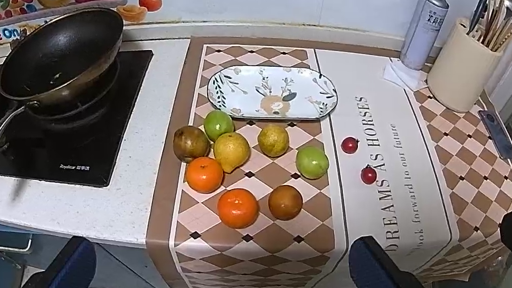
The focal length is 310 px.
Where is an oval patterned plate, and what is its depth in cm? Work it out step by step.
Location: (248, 93)
Edges: (207, 90), (337, 96)
Apparent span = sqrt((337 - 207)^2 + (96 - 90)^2) = 130 px
Real span ≈ 28.0 cm
Distance = focal length * real span / apparent span = 310 * 28.0 / 130 = 66.8 cm
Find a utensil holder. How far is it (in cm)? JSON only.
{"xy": [461, 72], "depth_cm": 54.9}
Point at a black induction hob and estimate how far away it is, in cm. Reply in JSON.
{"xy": [82, 154], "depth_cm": 58.0}
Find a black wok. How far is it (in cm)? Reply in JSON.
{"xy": [60, 60], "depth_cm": 67.1}
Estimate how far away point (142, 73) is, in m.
0.718
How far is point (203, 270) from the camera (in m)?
0.531
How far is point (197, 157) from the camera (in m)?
0.536
